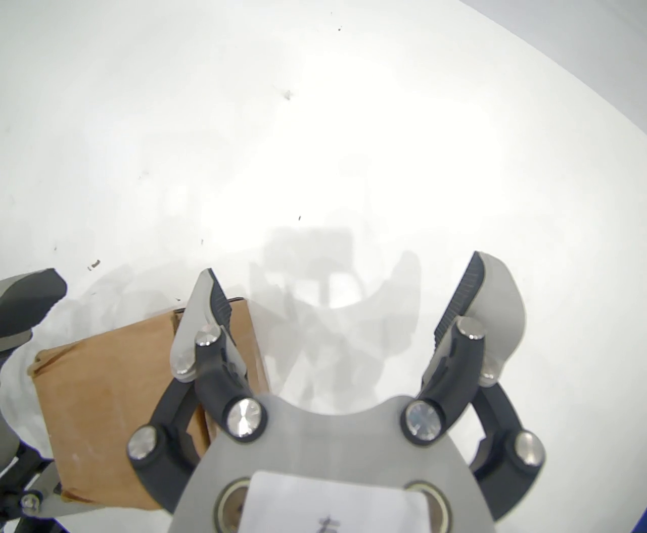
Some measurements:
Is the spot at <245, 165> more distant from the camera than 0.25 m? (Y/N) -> N
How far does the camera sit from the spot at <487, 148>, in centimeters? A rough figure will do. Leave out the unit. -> 20
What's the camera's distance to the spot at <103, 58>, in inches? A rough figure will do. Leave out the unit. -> 8
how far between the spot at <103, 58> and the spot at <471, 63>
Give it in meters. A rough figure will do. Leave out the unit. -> 0.34
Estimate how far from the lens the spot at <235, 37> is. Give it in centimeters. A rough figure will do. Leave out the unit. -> 20
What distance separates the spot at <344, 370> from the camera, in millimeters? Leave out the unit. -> 175
